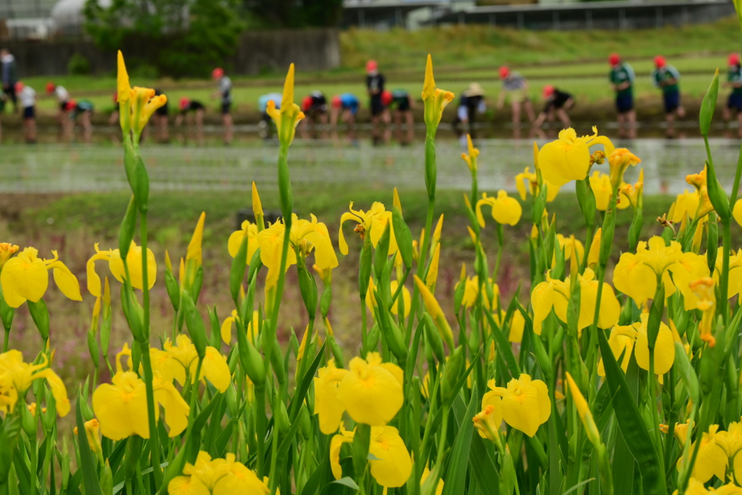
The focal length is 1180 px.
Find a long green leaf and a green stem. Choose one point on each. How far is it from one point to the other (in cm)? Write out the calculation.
Long green leaf: pixel (305, 384), depth: about 121.8 cm
Green stem: pixel (146, 349), depth: about 105.4 cm
Difference across the image: about 14.1 cm
Depth difference = 121.8 - 105.4 = 16.4 cm
Total distance = sqrt(difference across the image^2 + depth difference^2) = sqrt(14.1^2 + 16.4^2) = 21.6 cm
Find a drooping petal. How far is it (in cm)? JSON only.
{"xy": [370, 393], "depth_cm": 102.8}
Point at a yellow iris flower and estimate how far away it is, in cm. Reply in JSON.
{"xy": [132, 404], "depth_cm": 110.0}
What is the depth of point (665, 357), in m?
1.276
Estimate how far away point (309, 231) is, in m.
1.222
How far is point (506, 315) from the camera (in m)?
1.824
